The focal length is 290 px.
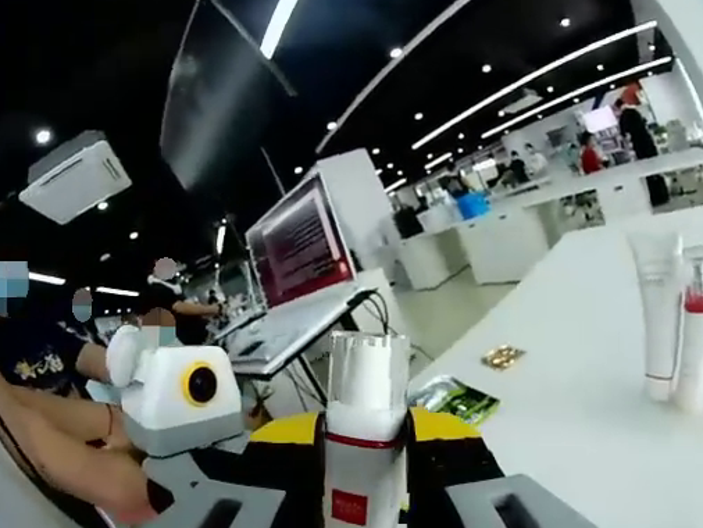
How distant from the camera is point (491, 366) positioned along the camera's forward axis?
0.43 meters

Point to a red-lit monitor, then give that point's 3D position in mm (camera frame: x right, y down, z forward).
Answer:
[299,242], at (-111, -47, 622)

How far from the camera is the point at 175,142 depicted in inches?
26.88

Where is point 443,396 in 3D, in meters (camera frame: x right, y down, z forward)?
(0.142, 0.203, 0.404)

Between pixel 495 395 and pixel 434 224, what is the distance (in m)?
3.29

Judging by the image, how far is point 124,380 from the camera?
0.424 ft

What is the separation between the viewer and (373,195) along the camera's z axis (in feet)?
15.31

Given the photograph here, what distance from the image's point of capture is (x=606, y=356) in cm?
28.6

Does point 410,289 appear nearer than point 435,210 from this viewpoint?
No

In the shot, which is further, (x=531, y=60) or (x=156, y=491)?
(x=531, y=60)

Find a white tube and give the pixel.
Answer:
(653, 311)

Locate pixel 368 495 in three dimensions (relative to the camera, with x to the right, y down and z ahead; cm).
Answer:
(0.5, 8.4, 8.3)

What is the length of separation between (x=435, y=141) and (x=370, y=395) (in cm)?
601.7

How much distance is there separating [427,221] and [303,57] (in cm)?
238.1

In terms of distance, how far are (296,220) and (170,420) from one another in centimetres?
52.2

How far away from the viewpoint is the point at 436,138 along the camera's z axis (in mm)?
5296

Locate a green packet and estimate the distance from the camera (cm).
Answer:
(453,402), 38.0 cm

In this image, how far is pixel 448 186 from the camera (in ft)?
16.73

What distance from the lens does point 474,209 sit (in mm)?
2957

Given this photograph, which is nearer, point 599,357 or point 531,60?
point 599,357

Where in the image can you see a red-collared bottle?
[695, 325]
